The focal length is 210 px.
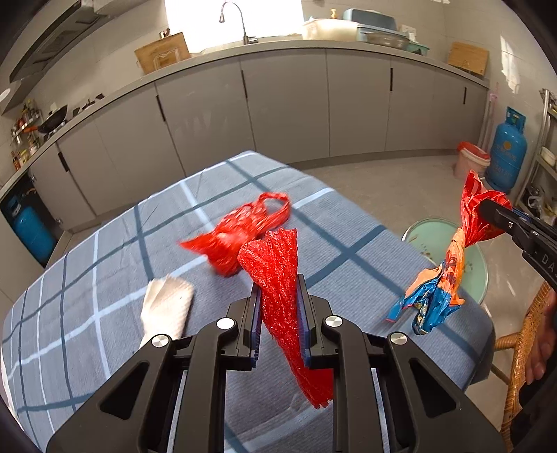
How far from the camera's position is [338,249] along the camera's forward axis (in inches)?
9.44

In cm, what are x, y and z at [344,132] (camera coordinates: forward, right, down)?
(111.3, 39.4, -55.4)

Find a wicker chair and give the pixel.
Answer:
[522,342]

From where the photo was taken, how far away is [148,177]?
3.573 ft

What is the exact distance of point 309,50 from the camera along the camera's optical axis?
761mm

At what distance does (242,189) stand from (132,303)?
24.2cm

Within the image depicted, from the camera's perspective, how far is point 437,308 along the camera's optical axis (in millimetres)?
106

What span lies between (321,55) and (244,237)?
3.448 feet

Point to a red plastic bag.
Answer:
(240,229)

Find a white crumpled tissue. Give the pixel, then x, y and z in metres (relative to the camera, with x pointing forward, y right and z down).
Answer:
(167, 309), at (0.187, -0.110, 0.082)

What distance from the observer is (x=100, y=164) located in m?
0.931

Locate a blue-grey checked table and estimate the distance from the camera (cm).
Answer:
[104, 278], 23.9 cm

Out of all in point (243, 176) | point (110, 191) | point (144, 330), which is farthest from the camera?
point (110, 191)

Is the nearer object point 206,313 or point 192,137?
point 206,313

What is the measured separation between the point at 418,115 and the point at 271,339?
154.0 centimetres

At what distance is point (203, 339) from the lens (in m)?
0.064

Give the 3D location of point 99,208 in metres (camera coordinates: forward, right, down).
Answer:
(1.126, -1.241, -0.140)

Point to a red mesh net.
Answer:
(278, 278)

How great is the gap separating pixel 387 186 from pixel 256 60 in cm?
96.3

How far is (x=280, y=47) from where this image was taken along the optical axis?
0.733 m

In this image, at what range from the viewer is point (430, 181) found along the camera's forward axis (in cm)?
109.3

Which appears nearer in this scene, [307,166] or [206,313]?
[206,313]
